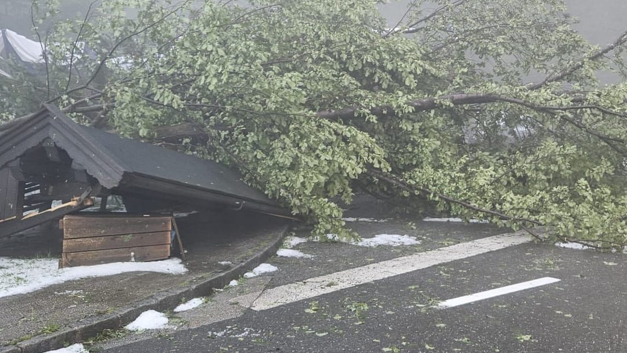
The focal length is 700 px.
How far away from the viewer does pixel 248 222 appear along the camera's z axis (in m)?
8.90

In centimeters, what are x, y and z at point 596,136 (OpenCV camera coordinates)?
(374, -52, 907)

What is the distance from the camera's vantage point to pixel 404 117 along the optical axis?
32.1ft

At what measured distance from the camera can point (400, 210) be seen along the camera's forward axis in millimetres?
9820

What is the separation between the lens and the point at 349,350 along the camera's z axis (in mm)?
4542

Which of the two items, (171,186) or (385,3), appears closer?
(171,186)

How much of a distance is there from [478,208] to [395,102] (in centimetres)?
183

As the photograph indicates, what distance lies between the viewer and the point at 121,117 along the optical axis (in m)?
8.45

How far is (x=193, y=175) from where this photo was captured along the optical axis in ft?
23.8

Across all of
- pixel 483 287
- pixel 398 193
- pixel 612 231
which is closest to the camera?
pixel 483 287

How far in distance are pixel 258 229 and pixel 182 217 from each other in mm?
1145

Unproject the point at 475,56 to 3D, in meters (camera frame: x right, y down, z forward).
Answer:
(2.79, -2.06, 11.91)

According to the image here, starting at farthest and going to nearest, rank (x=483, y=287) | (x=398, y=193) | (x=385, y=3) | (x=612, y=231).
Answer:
(x=385, y=3), (x=398, y=193), (x=612, y=231), (x=483, y=287)

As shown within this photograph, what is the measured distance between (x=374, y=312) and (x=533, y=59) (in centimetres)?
750

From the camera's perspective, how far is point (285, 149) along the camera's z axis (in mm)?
8289

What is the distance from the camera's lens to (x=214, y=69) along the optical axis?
8.10 metres

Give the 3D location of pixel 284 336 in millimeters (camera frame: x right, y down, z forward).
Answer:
(-201, 1112, 4861)

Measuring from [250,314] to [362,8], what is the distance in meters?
6.21

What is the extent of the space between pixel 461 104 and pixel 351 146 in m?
2.30

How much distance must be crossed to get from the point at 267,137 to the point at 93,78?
7.90 feet

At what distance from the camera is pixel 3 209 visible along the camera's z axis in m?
7.43

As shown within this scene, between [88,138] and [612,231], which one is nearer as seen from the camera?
[88,138]

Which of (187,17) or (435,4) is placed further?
(435,4)
